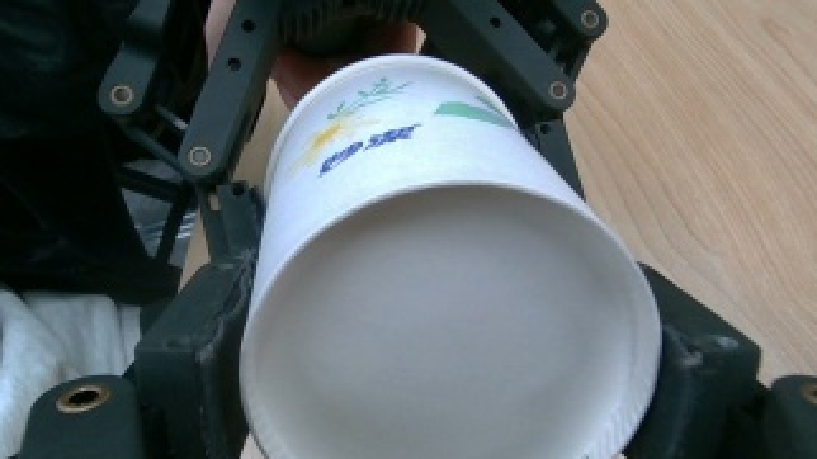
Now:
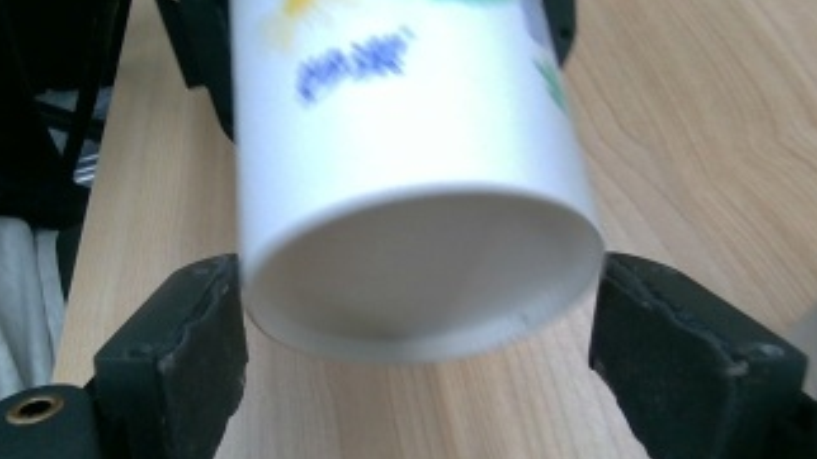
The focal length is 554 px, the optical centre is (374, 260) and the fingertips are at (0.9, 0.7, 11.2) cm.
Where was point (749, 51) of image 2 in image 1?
out of view
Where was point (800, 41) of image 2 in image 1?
out of view
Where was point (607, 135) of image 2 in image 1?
[677, 241]
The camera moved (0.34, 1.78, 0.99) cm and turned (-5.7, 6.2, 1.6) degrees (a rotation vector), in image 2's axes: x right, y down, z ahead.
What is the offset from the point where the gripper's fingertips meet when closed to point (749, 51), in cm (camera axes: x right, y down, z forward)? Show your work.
Same point in image 1: out of view, so can't triangulate
Estimated depth: about 24.4 cm
Right of the camera: about 16.7 cm
Down from the camera: about -9.3 cm
From the fingertips = (right, down, depth) - fingertips = (16.7, -9.3, 24.4) - (0.9, 0.7, 11.2) = (15.8, -10.0, 13.2) cm
Between the fingers? no
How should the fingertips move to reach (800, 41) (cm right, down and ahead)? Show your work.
Same point in image 1: out of view, so can't triangulate
Estimated depth: about 24.1 cm
Right of the camera: about 18.8 cm
Down from the camera: about -9.6 cm
From the fingertips = (right, down, depth) - fingertips = (18.8, -9.6, 24.1) - (0.9, 0.7, 11.2) = (17.9, -10.3, 12.9) cm
Between the fingers? no
